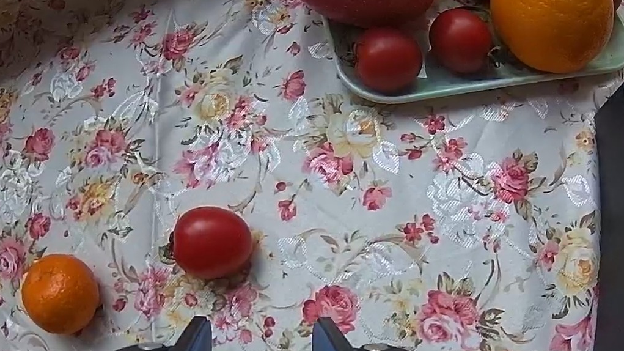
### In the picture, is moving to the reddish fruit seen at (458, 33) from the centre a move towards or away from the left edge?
away from

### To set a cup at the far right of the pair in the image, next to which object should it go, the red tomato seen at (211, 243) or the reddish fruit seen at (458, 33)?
the reddish fruit

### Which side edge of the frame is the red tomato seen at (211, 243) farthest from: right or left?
right

